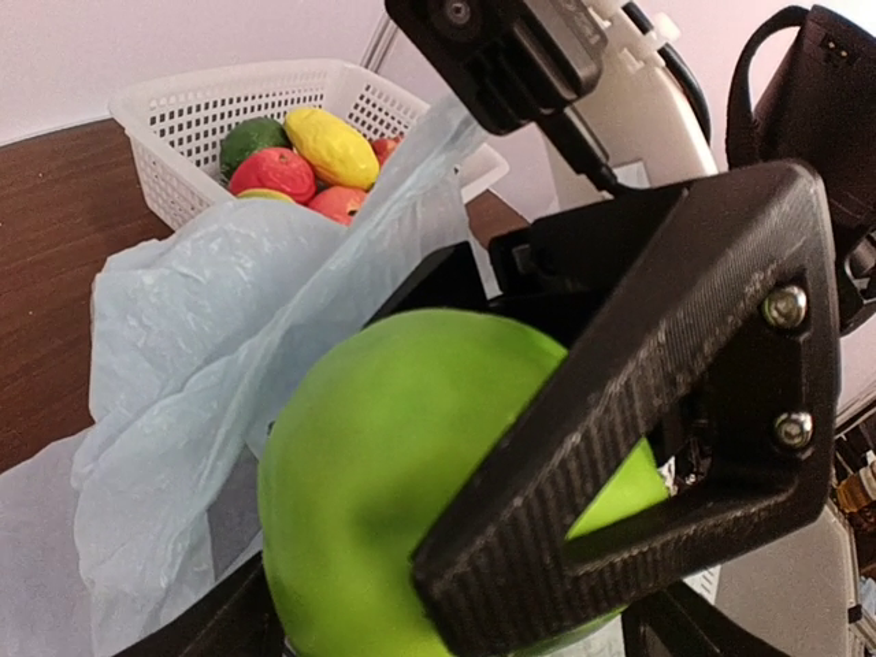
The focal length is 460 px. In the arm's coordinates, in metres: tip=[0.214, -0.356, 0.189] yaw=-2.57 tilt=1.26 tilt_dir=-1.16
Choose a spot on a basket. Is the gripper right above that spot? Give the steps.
Basket: at (178, 117)
Spot straight below the gripper: (454, 581)
Error right in the image ≈ -0.225 m
Error up in the image ≈ 0.341 m
Image right, in the arm's axes = (cos(yaw), sin(yaw)) = (cos(-2.57), sin(-2.57)) = (-0.841, -0.541)
Image up, in the arm's axes = (-sin(yaw), cos(yaw)) = (0.541, -0.841)
Move = error right × image right + error up × image up = -0.225 × (-0.841, -0.541) + 0.341 × (0.541, -0.841) = (0.374, -0.165) m
New position = tip + move = (0.214, -0.356) + (0.374, -0.165) = (0.588, -0.521) m
Length of the move = √(0.374² + (-0.165)²) = 0.409 m
Lined up (within 0.02 m)? 0.409 ≥ 0.02, so no
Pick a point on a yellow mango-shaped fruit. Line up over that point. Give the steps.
Yellow mango-shaped fruit: at (336, 149)
Spot straight below the gripper: (454, 581)
Error right in the image ≈ -0.076 m
Error up in the image ≈ 0.346 m
Image right, in the arm's axes = (cos(yaw), sin(yaw)) = (cos(-2.57), sin(-2.57)) = (-0.841, -0.541)
Image up, in the arm's axes = (-sin(yaw), cos(yaw)) = (0.541, -0.841)
Move = error right × image right + error up × image up = -0.076 × (-0.841, -0.541) + 0.346 × (0.541, -0.841) = (0.251, -0.250) m
New position = tip + move = (0.214, -0.356) + (0.251, -0.250) = (0.465, -0.606) m
Length of the move = √(0.251² + (-0.250)²) = 0.354 m
Lined up before moving (within 0.02 m)? 0.354 ≥ 0.02, so no
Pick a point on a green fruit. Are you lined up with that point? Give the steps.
Green fruit: at (253, 136)
Spot straight below the gripper: (454, 581)
Error right in the image ≈ -0.156 m
Error up in the image ≈ 0.367 m
Image right, in the arm's axes = (cos(yaw), sin(yaw)) = (cos(-2.57), sin(-2.57)) = (-0.841, -0.541)
Image up, in the arm's axes = (-sin(yaw), cos(yaw)) = (0.541, -0.841)
Move = error right × image right + error up × image up = -0.156 × (-0.841, -0.541) + 0.367 × (0.541, -0.841) = (0.330, -0.224) m
New position = tip + move = (0.214, -0.356) + (0.330, -0.224) = (0.544, -0.580) m
Length of the move = √(0.330² + (-0.224)²) = 0.399 m
Lined up (within 0.02 m)? 0.399 ≥ 0.02, so no
